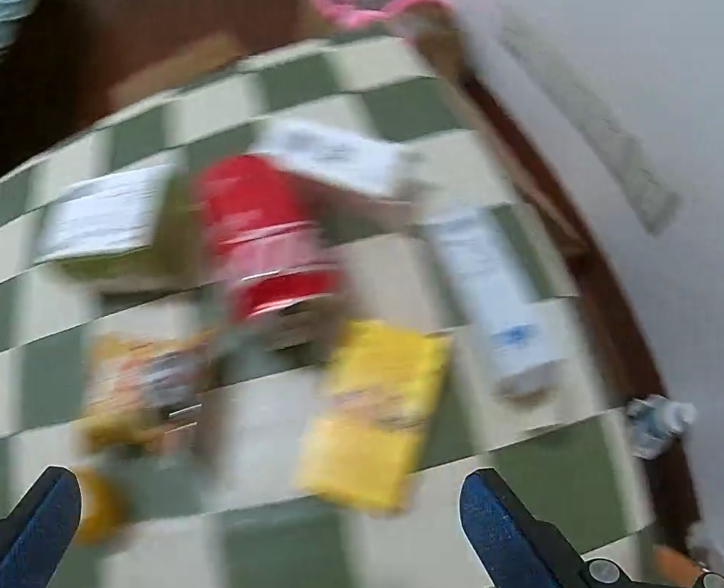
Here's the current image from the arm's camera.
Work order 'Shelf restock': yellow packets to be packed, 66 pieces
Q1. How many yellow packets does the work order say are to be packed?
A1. 66 pieces

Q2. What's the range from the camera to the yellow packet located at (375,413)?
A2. 24.0 centimeters

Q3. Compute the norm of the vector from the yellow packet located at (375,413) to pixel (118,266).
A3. 18.1 centimeters

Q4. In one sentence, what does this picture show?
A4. A blurry view from above of a red can, several boxes and packets and other small items on a checkered surface, with two dark blue gripper fingers at the bottom edge.

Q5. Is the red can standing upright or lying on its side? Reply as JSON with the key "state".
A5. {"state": "lying on its side"}

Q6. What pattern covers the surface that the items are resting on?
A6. Green and white checks

